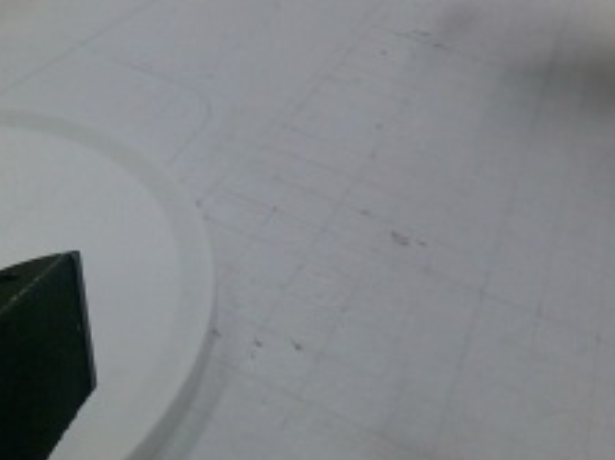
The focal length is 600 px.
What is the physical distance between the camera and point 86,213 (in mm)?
236

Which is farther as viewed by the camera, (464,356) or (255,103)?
(255,103)

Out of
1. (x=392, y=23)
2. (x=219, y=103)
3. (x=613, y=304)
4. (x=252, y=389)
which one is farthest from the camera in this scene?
(x=392, y=23)

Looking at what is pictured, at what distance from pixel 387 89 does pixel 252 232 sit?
0.484ft

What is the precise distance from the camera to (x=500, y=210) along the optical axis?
11.23 inches

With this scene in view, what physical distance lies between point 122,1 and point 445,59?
213 millimetres

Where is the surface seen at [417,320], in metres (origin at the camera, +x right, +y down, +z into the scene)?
(0.043, 0.035, 0.231)

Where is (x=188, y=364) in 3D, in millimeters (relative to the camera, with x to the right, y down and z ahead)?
(-38, 44, 193)

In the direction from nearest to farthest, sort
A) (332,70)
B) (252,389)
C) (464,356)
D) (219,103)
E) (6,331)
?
(6,331)
(252,389)
(464,356)
(219,103)
(332,70)

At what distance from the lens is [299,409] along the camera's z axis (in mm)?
197

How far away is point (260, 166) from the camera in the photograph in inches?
11.28

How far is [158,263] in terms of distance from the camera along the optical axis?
22.2 centimetres

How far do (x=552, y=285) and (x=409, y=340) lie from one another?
0.249ft

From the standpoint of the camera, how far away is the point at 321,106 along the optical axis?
0.331 meters

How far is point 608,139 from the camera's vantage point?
0.345m

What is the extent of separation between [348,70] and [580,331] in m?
0.205

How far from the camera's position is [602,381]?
220 mm

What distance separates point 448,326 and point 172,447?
0.365 feet

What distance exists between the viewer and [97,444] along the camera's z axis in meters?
0.169

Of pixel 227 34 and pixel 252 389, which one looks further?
pixel 227 34

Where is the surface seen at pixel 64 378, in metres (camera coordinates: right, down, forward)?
(-0.035, 0.022, 0.087)

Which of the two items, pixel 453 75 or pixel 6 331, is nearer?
pixel 6 331

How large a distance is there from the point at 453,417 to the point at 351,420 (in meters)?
0.036
